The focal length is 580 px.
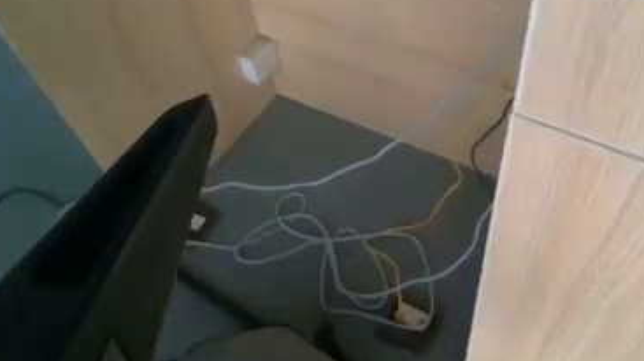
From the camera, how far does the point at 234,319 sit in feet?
4.22

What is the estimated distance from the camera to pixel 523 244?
517 millimetres

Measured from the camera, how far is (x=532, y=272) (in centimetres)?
55.3

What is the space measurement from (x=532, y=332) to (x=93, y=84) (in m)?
0.86

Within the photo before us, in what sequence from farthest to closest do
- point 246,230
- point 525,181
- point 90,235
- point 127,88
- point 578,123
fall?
point 246,230 > point 127,88 > point 525,181 > point 578,123 > point 90,235

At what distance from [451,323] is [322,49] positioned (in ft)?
2.12

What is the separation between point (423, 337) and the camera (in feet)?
3.82

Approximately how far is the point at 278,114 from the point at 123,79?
45.9 centimetres

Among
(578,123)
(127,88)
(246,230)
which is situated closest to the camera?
(578,123)

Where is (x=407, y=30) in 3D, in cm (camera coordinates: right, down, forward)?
(16.4, -28.7, 107.6)

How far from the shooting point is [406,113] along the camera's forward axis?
129.9cm

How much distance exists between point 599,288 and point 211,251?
1.00m

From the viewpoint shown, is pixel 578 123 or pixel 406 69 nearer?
pixel 578 123

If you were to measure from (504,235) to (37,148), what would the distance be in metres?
1.24

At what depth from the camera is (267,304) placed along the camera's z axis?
4.210 ft

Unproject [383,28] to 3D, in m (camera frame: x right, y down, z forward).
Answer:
(0.121, -0.299, 1.116)

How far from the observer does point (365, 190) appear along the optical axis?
1.34 m

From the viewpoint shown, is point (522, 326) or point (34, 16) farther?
point (34, 16)

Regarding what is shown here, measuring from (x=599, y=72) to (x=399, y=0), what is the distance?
0.76 m

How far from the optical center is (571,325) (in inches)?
23.69

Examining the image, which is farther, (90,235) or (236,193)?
(236,193)

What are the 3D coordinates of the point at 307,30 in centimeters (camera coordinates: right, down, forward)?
(-2.9, -32.8, 125.6)

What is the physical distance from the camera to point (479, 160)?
1.27 m
